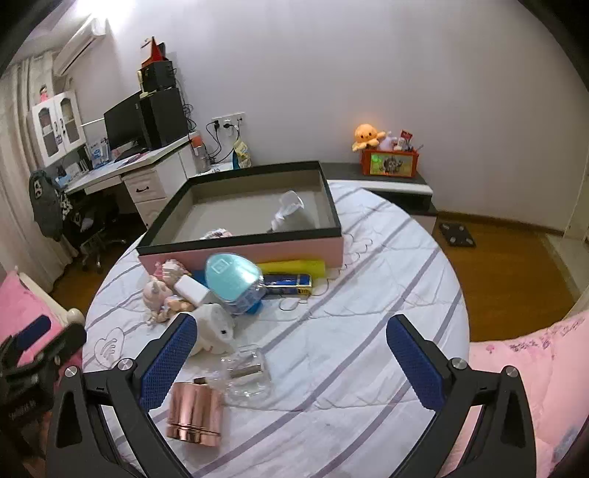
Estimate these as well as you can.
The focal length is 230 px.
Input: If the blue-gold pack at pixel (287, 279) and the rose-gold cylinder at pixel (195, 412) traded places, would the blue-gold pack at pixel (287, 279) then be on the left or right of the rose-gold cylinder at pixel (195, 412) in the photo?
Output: left
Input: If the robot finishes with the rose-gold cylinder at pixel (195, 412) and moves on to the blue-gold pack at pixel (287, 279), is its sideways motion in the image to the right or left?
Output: right
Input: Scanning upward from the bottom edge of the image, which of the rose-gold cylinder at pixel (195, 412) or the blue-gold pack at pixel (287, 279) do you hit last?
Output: the blue-gold pack
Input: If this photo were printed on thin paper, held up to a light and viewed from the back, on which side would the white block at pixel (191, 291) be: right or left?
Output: right
